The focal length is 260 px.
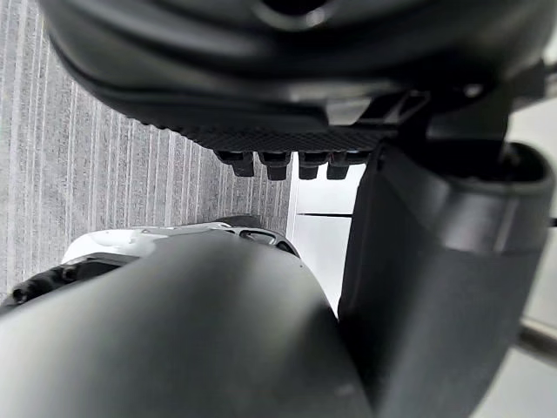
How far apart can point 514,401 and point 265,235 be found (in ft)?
0.746

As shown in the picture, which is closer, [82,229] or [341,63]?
[341,63]

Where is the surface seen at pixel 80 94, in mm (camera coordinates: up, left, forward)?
(266, 439, 533)

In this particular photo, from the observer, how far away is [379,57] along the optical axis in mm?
44

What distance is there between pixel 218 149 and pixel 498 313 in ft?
0.280

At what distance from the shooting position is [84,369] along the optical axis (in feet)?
0.160

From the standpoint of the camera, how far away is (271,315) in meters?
0.070

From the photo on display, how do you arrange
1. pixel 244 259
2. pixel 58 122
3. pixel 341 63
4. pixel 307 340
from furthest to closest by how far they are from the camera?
1. pixel 58 122
2. pixel 244 259
3. pixel 307 340
4. pixel 341 63

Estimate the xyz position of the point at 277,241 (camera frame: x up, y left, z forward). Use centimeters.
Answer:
(-2.0, 1.5, 27.4)

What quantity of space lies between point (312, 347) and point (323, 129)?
0.054 m

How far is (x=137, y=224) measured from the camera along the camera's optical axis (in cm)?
56.8

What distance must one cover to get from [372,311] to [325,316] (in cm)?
2.0

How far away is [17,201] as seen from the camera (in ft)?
1.692

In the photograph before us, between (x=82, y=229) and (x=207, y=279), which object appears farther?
(x=82, y=229)

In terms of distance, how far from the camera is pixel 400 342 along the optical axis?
0.054 metres

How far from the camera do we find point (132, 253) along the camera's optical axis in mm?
127

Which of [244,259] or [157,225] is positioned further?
[157,225]

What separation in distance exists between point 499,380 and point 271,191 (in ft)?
1.769

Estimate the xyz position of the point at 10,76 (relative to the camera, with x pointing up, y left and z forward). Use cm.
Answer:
(29.4, 56.6, 49.7)

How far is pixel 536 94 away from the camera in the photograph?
50 millimetres

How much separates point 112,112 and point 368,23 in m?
0.672

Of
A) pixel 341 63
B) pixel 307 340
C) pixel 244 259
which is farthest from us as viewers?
pixel 244 259

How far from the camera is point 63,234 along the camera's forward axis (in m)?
0.540
